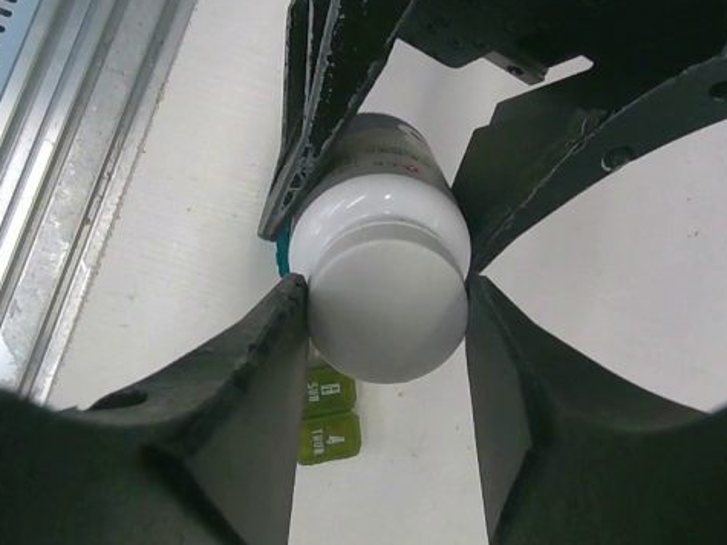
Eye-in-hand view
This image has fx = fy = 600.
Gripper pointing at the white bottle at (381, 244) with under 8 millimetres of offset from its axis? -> no
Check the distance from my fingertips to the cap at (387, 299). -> around 0.4 inches
